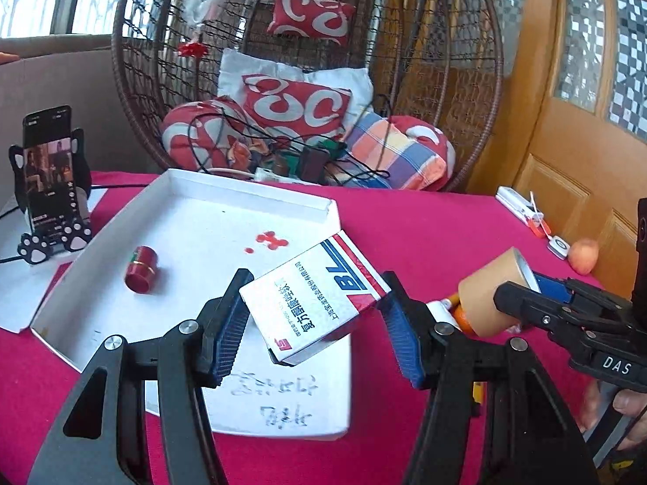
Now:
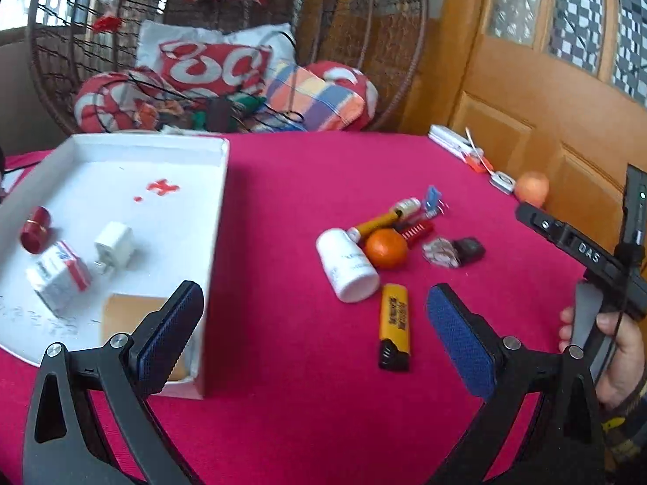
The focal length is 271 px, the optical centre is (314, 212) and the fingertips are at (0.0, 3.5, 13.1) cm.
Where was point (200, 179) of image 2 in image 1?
[307, 235]
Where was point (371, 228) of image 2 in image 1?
[460, 297]
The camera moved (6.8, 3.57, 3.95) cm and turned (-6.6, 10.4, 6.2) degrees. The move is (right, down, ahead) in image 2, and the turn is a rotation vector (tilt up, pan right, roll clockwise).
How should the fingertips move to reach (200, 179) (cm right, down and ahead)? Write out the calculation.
In image 1: (307, 235)
Lens distortion: too large to triangulate
Depth by eye ~ 31.2 cm
Right of the camera ~ -14.1 cm
Down from the camera ~ -4.1 cm
Offset = (right, down, depth) - fingertips = (-14.1, -4.1, 31.2) - (0.0, 3.5, 13.1) = (-14.1, -7.6, 18.1) cm
Would the fingertips close on that exact spot? no
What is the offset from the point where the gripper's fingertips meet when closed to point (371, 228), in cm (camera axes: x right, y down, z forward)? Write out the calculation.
In image 1: (460, 297)
Lens distortion: too large to triangulate
Depth by eye ~ 26.9 cm
Right of the camera = (x - centre x) * depth / focal length = (371 - 314) * 26.9 / 271 = 5.7 cm
Down from the camera = (y - centre y) * depth / focal length = (228 - 212) * 26.9 / 271 = 1.6 cm
Offset = (right, down, depth) - fingertips = (5.7, 1.6, 26.9) - (0.0, 3.5, 13.1) = (5.7, -1.9, 13.8) cm
Would the fingertips close on that exact spot? no
